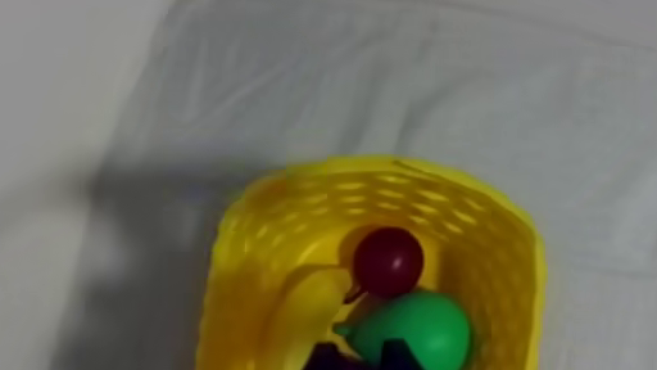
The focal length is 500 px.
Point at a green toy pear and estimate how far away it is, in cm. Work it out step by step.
Pixel: (421, 319)
Edge pixels: (365, 317), (468, 347)
Apparent span = sqrt((468 - 365)^2 + (347 - 317)^2) = 107 px
Actual span ≈ 7.4 cm
Depth = focal length * actual span / apparent span = 500 * 7.4 / 107 = 34.6 cm
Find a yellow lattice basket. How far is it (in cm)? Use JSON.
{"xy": [298, 212], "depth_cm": 34.4}
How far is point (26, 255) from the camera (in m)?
0.338
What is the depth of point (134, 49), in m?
0.437
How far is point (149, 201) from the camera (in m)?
0.427
